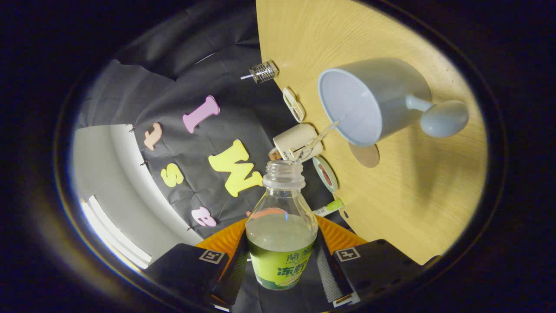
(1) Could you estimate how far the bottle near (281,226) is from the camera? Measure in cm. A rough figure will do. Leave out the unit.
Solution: 9
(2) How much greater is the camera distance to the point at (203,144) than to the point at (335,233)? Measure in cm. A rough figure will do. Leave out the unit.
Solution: 71
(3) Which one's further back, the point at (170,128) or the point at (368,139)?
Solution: point at (170,128)
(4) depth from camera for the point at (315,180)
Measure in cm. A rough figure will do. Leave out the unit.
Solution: 84
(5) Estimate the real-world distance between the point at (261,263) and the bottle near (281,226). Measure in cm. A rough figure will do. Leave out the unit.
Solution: 6
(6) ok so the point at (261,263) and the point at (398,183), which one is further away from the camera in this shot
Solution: point at (398,183)
